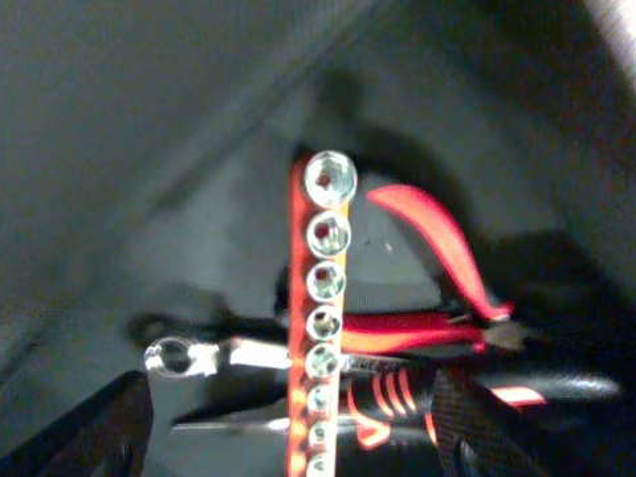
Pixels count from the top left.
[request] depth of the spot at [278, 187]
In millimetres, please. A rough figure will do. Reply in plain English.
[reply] It's roughly 150 mm from the lens.
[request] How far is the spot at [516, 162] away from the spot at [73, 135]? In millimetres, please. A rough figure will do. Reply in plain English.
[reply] I get 151 mm.
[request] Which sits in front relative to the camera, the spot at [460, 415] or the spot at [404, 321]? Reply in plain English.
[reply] The spot at [460, 415] is nearer.
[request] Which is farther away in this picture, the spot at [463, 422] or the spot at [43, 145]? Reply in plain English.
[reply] My answer is the spot at [43, 145].
